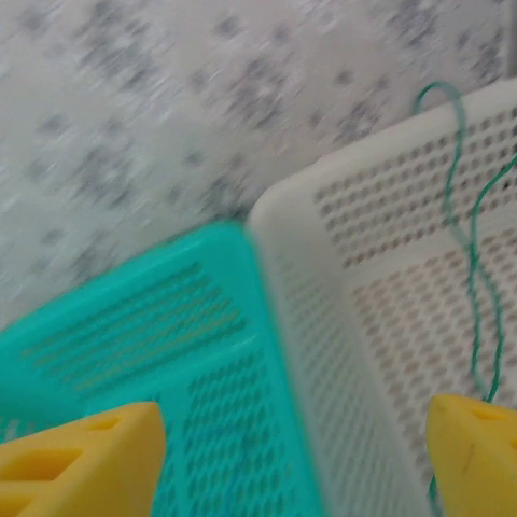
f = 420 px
### I need the approach-axis distance from the fingertips to the teal basket located at (171,329). Tell me briefly.
210 mm more.

### I need the approach-axis distance from the fingertips to the white basket located at (365,264). Tell me briefly.
247 mm more.

### Relative to where the hand is now, is the white basket located at (365,264) left or right? Tell me briefly.
The answer is right.

### In this picture, the teal basket located at (171,329) is left of the gripper or right? Tell me briefly.
Left, as far as I can tell.

